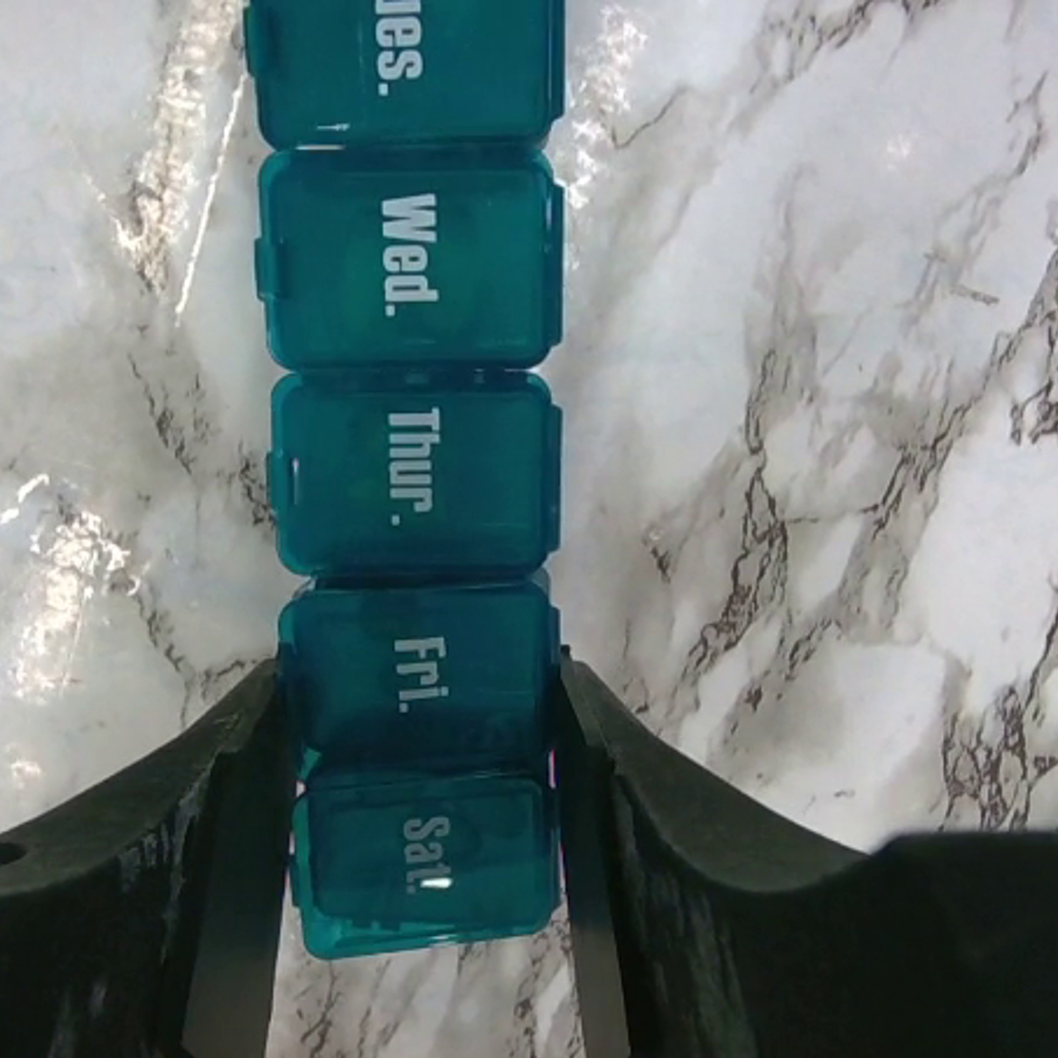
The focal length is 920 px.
Operator: Planning a pinch grasp on the teal pill organizer at 407,258: how wide is it? Reply in plain English.
Robot: The breadth of the teal pill organizer at 407,258 is about 28 millimeters.
Operator: Sanity check: how long is the teal pill organizer at 407,258 really? Reply in plain English.
Robot: The longest side of the teal pill organizer at 407,258 is approximately 41 millimeters.
Operator: What's the distance from my viewpoint to the teal pill organizer at 407,258? Reply in plain English.
Robot: The teal pill organizer at 407,258 has a depth from the camera of 121 millimeters.
